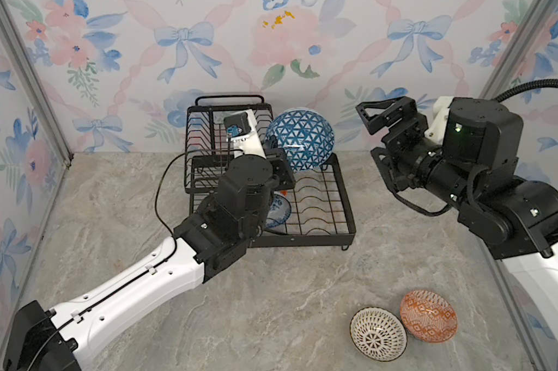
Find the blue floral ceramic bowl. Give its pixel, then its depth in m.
(279, 210), 1.052 m
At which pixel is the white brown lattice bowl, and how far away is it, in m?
(376, 333), 0.875 m
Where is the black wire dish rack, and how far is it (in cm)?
(321, 214), 108.6 cm
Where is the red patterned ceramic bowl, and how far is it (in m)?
(430, 316), 0.900 m
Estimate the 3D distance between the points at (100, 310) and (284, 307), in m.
0.559
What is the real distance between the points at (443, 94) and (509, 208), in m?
0.793
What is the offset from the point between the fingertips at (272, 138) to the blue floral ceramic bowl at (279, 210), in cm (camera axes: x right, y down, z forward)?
4.8, 13.8, 34.2
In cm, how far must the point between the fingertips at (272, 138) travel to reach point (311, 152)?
7.4
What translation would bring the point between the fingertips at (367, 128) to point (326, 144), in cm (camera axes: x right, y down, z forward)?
-5.0, 1.7, 6.0
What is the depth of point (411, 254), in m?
1.012
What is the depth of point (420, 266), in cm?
99.3
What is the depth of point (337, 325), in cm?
90.5
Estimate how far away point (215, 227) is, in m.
0.551
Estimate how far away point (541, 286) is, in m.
0.417
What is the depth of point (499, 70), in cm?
100.6
